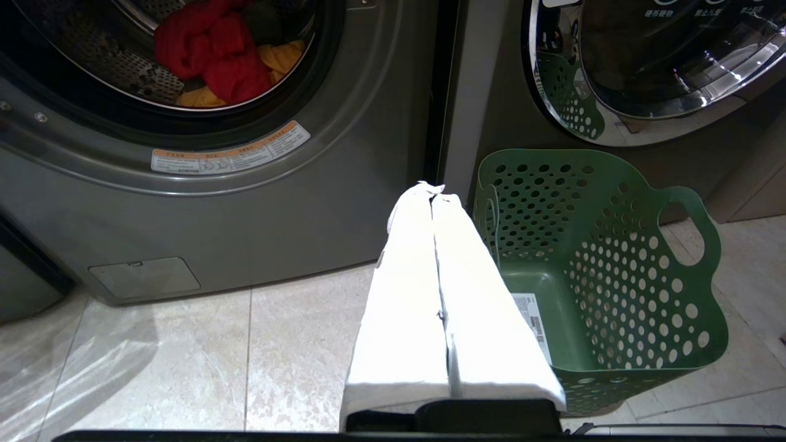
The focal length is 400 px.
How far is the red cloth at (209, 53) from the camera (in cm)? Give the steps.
Real size ≈ 15.5 cm
Opposite edges: (163, 65), (253, 43)
Apparent size = √((253 − 163)² + (65 − 43)²) = 93 px
Distance = focal length × real size / apparent size = 400 × 15.5 / 93 = 66.7 cm
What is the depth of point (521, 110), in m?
0.63
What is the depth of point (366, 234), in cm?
81.3
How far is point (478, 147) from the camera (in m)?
0.69
